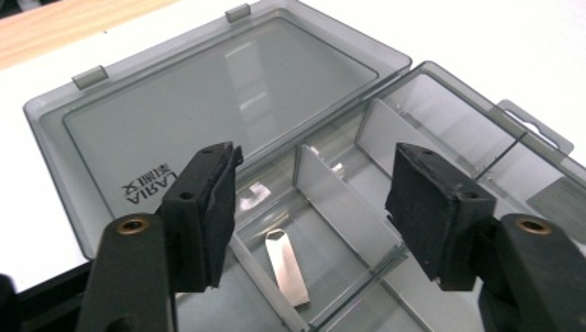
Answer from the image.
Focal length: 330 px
Is pixel (176, 211) farther from the camera than pixel (492, 132), or is it the other way around? It's pixel (492, 132).
Looking at this photo, what's the depth of pixel (14, 99)? About 0.209 m from the camera.
If I drew a straight line from pixel (516, 94) to pixel (8, 217), how long would it be? Straight line: 0.325 m.
From this vantage point, how far off is pixel (76, 206)? Around 0.159 m.
Depth estimate for pixel (516, 94), please. The camera is 0.236 m from pixel (516, 94).
In this picture, how far from the camera is pixel (8, 217)? About 0.168 m from the camera.
I'd like the distance from the camera to pixel (11, 214). Approximately 0.169 m.
